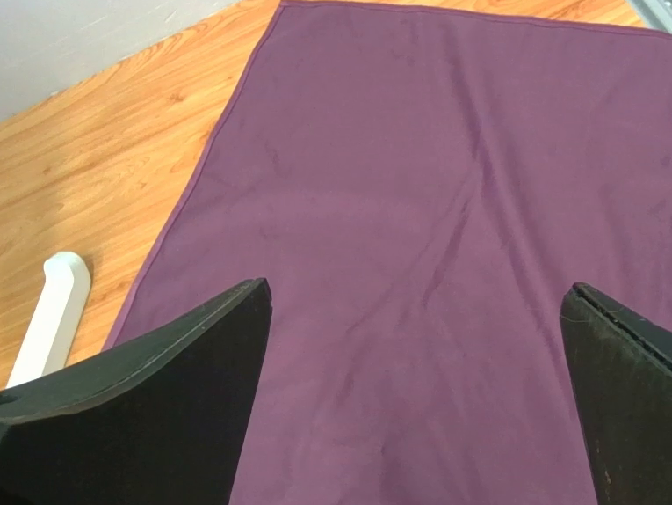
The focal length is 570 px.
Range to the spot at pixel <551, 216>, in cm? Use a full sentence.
The spot at pixel <551, 216> sits 38 centimetres from the camera.
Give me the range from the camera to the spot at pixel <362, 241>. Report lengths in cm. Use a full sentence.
Measured from the camera, the spot at pixel <362, 241> is 43 centimetres away.
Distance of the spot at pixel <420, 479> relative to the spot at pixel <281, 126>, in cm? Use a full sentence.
From the spot at pixel <281, 126> to the spot at pixel <420, 479> it is 31 centimetres.
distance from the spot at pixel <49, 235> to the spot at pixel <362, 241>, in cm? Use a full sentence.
The direct distance between the spot at pixel <49, 235> and the spot at pixel <362, 241> works out to 31 centimetres.
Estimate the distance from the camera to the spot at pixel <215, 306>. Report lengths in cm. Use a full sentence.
The spot at pixel <215, 306> lies at roughly 13 centimetres from the camera.
